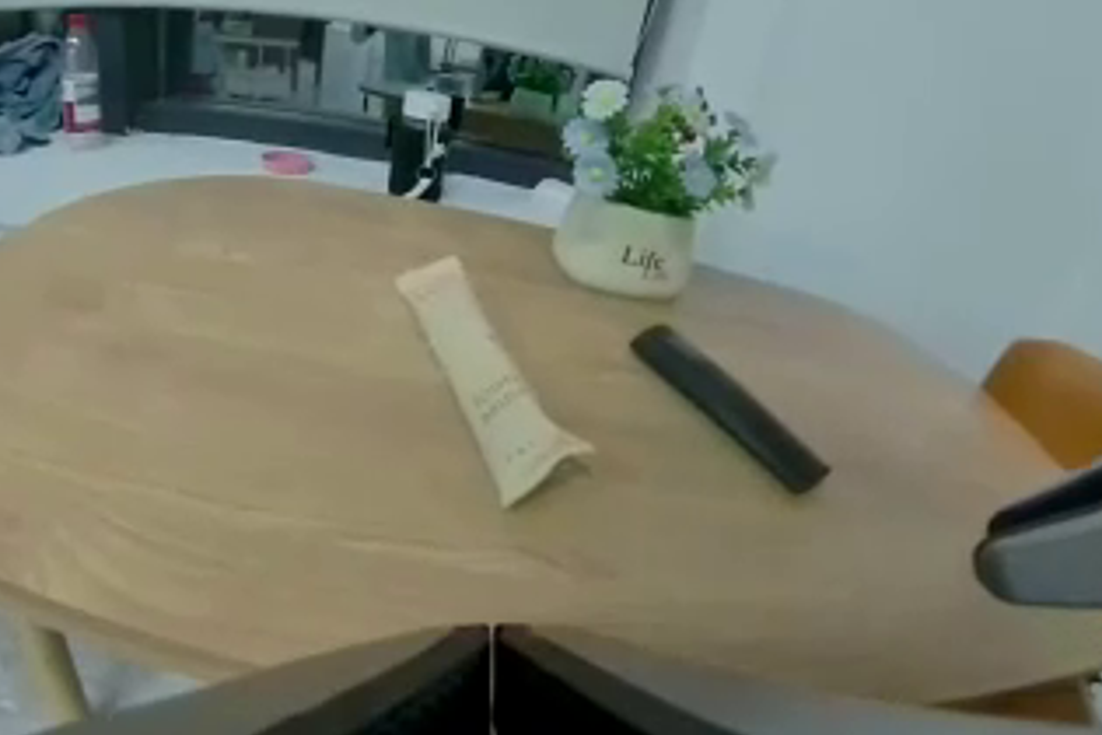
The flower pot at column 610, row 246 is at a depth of 430 mm.
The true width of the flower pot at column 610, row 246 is 74 mm.
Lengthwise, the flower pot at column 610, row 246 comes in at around 123 mm.
